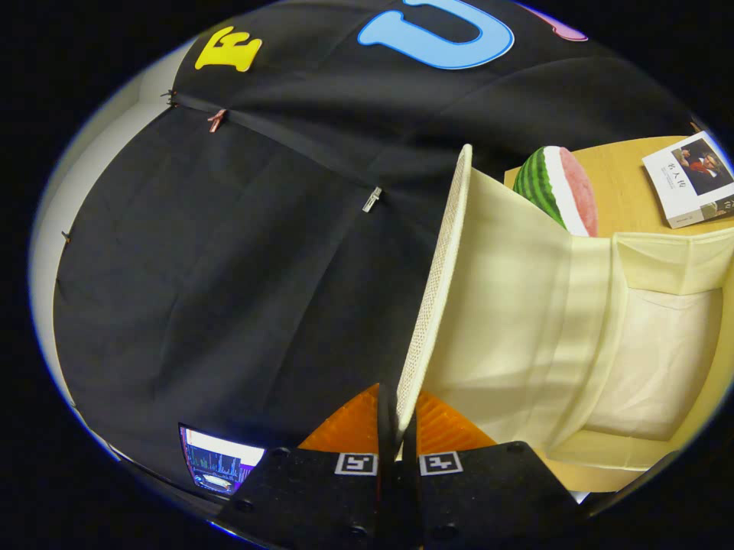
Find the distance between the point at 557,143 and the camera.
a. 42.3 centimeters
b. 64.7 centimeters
a.
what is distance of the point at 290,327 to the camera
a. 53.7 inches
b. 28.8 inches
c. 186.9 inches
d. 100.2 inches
b.
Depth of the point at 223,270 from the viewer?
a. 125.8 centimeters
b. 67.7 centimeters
b.
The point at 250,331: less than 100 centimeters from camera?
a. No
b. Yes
b.
